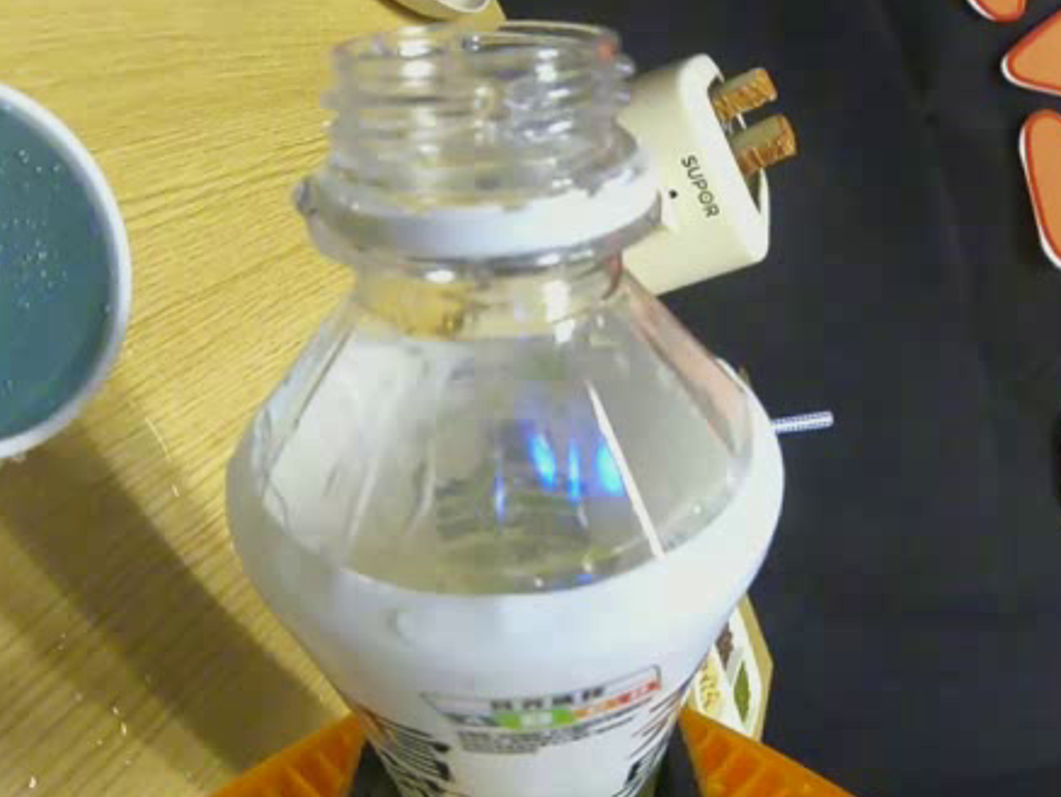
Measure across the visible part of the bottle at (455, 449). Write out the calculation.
Physical size ≈ 5.6 cm
Opposite edges: (264, 402), (774, 529)
Size in pixels = √((774 − 264)² + (529 − 402)²) = 526 px
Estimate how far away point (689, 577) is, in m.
0.07
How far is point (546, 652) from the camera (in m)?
0.07
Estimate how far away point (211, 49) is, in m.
0.33
